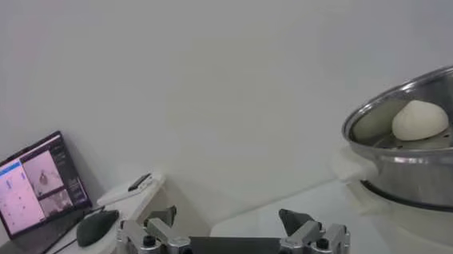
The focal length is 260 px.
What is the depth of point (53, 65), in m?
0.733
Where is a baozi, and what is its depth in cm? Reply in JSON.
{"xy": [419, 121], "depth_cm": 40.6}
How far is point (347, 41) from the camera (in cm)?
60.0
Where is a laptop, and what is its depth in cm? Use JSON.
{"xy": [29, 187], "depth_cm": 83.1}
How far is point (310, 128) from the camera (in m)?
0.676
